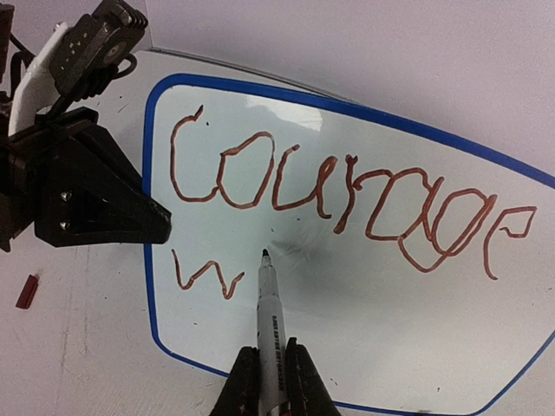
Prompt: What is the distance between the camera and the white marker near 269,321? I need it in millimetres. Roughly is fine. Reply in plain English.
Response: The estimated depth of the white marker near 269,321 from the camera is 101 mm.

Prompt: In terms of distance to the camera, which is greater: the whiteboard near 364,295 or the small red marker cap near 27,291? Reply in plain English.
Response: Seen from the camera, of the whiteboard near 364,295 and the small red marker cap near 27,291 the further one is the small red marker cap.

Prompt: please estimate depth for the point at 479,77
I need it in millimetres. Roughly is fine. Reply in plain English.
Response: The camera depth at the point at 479,77 is 345 mm.

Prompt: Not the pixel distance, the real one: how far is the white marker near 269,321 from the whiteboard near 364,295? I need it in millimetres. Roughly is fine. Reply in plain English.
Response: The whiteboard near 364,295 lies at a distance from the white marker near 269,321 of about 76 mm.

